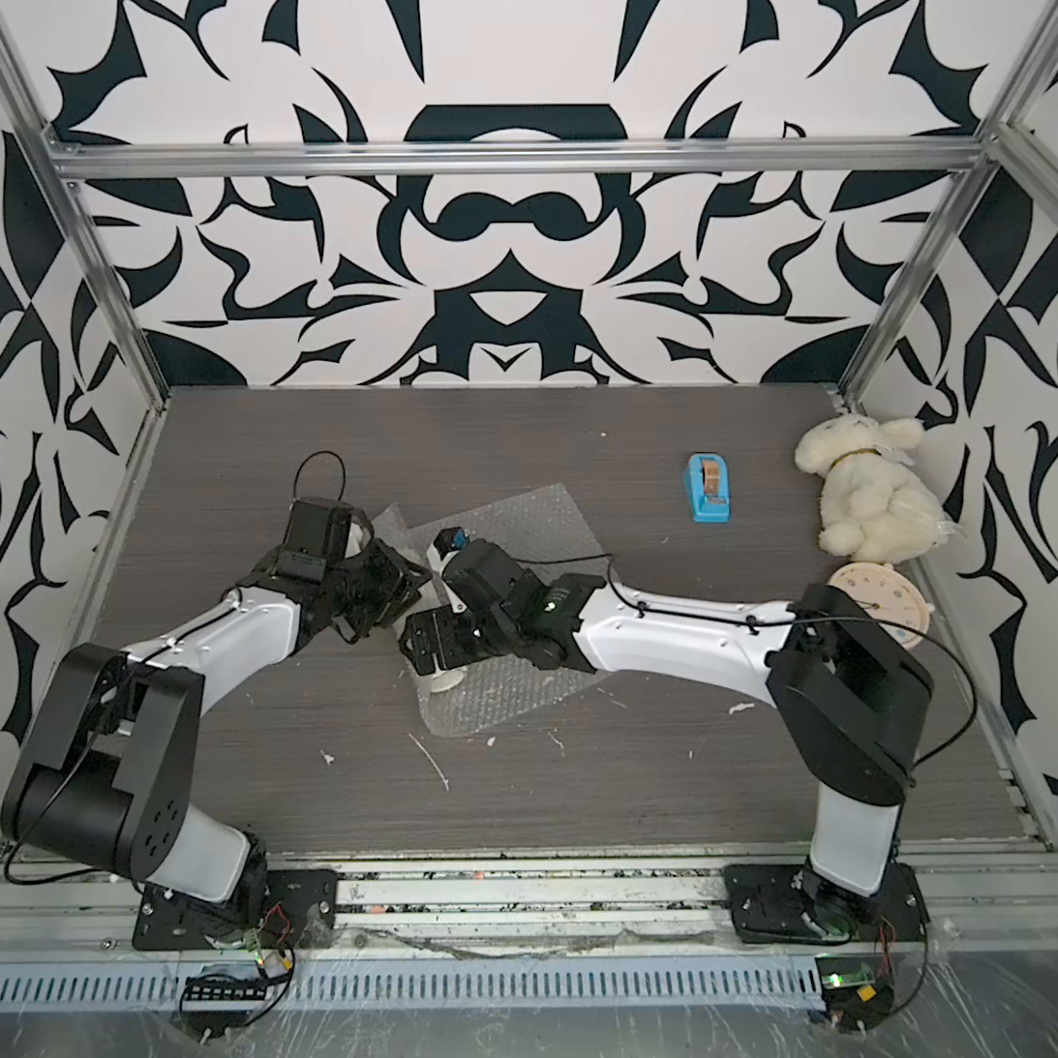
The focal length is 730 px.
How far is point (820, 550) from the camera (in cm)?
101.3
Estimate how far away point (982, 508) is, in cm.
96.5
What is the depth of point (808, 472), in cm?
109.4
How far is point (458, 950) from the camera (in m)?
0.732
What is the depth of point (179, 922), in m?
0.739
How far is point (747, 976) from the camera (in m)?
0.721
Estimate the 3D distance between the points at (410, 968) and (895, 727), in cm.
52.5
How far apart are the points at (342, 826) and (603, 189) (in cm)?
86.7
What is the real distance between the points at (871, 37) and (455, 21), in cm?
48.2
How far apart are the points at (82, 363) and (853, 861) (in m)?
1.097
